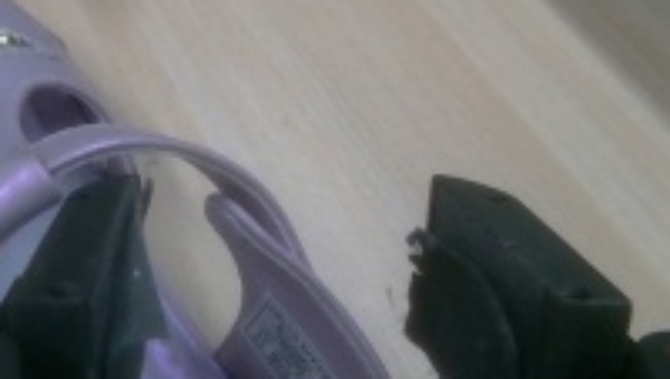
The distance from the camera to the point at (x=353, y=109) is 20.2 cm.
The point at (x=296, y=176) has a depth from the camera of 18.8 cm.
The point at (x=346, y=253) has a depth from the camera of 17.9 cm.
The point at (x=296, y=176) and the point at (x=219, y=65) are 4.2 cm apart.
